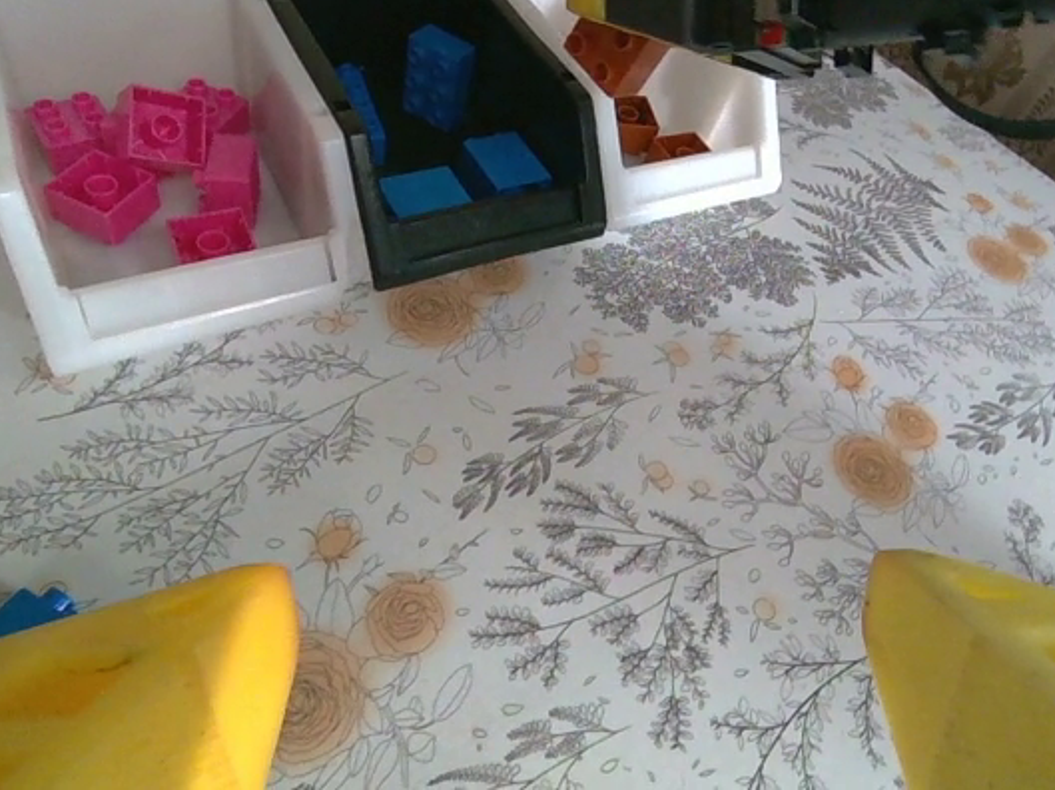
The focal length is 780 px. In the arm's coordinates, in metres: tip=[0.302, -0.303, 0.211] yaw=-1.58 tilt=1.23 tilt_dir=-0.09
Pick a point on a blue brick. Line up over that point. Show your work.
Blue brick: pixel (441, 60)
Going straight down, the gripper lands: below the image
Error right in the image ≈ -0.043 m
Error up in the image ≈ 0.348 m
Image right, in the arm's axes = (cos(yaw), sin(yaw)) = (cos(-1.58), sin(-1.58)) = (-0.009, -1.000)
Image up, in the arm's axes = (-sin(yaw), cos(yaw)) = (1.000, -0.009)
Move = error right × image right + error up × image up = -0.043 × (-0.009, -1.000) + 0.348 × (1.000, -0.009) = (0.348, 0.040) m
Goal = tip + move = (0.302, -0.303) + (0.348, 0.040) = (0.650, -0.263) m
Distance to move = √(0.348² + 0.040²) = 0.350 m
Lined up to begin with (within 0.02 m)? 0.350 ≥ 0.02, so no
